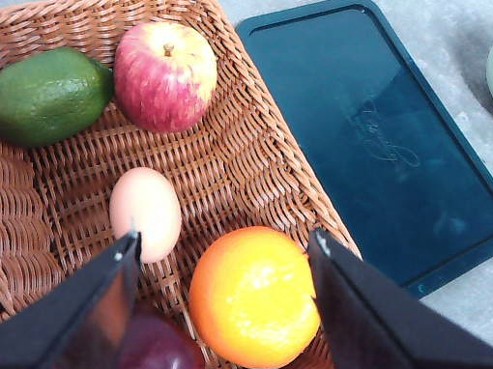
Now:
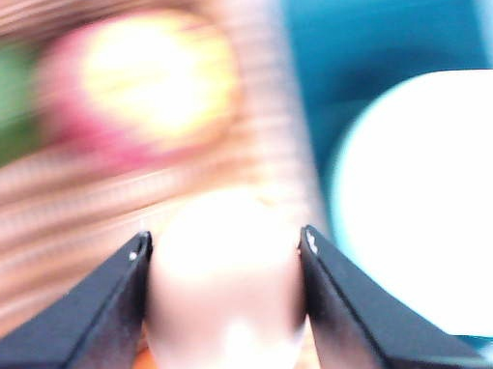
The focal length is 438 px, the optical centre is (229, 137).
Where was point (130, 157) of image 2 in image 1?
[184, 95]
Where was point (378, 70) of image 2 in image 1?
[335, 75]
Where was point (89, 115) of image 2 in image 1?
[159, 64]
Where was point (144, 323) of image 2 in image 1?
on the gripper
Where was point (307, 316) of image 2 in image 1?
on the gripper
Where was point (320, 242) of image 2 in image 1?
on the gripper
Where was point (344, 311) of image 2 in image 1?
on the gripper
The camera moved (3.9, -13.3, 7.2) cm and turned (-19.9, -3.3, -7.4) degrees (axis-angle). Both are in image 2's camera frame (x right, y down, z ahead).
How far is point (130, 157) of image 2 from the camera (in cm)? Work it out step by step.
Same point in image 1: (184, 95)
Lens distortion: small
With the camera's turn undone = (184, 95) rotated by (19.9, 3.3, 7.4) degrees = (223, -74)
Parallax in y = -74 - 157 = -231 px
Pixels from centre = -74 - 137 = -211 px
Depth = (focal length * move down - pixels from centre * move ahead) / parallax = (438 * (-13.3) - (-211) * 7.2) / (-231) = (-5825.4 - (-1519.2)) / (-231) = -4306.2 / (-231) = 18.6 cm
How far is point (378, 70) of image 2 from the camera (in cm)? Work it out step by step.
Same point in image 1: (335, 75)
Lens distortion: small
With the camera's turn undone = (335, 75) rotated by (19.9, 3.3, 7.4) degrees = (395, -79)
Parallax in y = -79 - 70 = -149 px
Pixels from centre = -79 - 137 = -216 px
Depth = (focal length * move down - pixels from centre * move ahead) / parallax = (438 * (-13.3) - (-216) * 7.2) / (-149) = (-5825.4 - (-1555.2)) / (-149) = -4270.2 / (-149) = 28.7 cm
